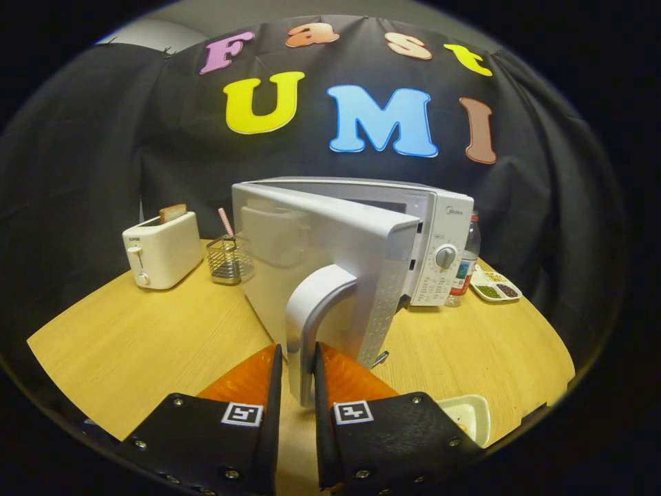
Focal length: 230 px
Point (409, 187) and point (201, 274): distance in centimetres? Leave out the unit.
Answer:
52.0
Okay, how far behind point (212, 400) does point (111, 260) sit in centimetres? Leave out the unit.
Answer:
52.5
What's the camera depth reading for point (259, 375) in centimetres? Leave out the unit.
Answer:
9.2
